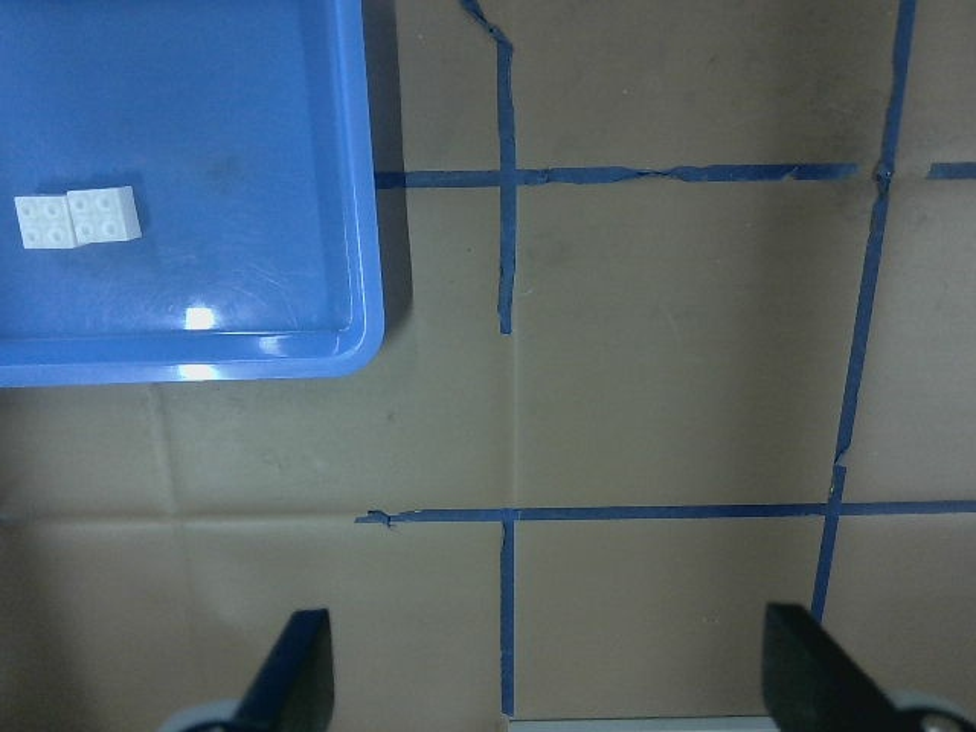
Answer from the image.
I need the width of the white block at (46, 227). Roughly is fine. around 3 centimetres
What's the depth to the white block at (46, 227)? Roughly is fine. around 44 centimetres
